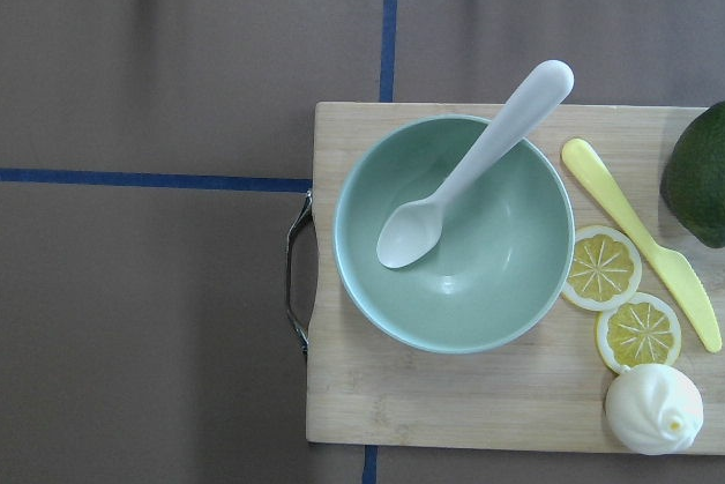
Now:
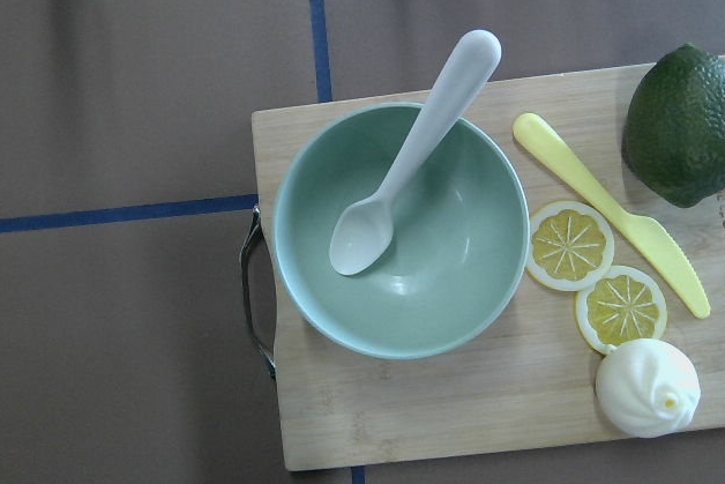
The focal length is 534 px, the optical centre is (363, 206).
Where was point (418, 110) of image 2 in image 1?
[485, 125]
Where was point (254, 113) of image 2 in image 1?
[319, 104]
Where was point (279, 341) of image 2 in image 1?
[316, 320]
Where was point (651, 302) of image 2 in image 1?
[668, 330]
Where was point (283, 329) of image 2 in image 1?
[320, 310]
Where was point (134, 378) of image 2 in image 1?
[173, 336]
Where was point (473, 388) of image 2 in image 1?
[491, 388]
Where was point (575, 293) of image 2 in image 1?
[598, 313]
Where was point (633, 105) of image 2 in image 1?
[679, 145]
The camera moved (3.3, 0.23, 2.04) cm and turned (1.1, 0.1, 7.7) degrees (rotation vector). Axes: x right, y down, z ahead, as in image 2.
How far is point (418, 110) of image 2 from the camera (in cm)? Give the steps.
Same point in image 1: (485, 125)
Lens distortion: small
Corrected for the turn = (485, 125) rotated by (-1.1, -0.1, -7.7) degrees = (472, 120)
Shift in x = 472 - 418 = 54 px
Pixels from centre = 472 - 363 = 109 px
Depth = (focal length * move right - pixels from centre * move ahead) / shift = (534 * 3.3 - 109 * 2.04) / 54 = (1762.2 - 222.36) / 54 = 1539.84 / 54 = 28.5 cm
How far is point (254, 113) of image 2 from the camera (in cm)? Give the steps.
Same point in image 1: (319, 104)
Lens distortion: small
Corrected for the turn = (319, 104) rotated by (-1.1, -0.1, -7.7) degrees = (306, 121)
Shift in x = 306 - 254 = 52 px
Pixels from centre = 306 - 363 = -57 px
Depth = (focal length * move right - pixels from centre * move ahead) / shift = (534 * 3.3 - (-57) * 2.04) / 52 = (1762.2 - (-116.28)) / 52 = 1878.48 / 52 = 36.1 cm
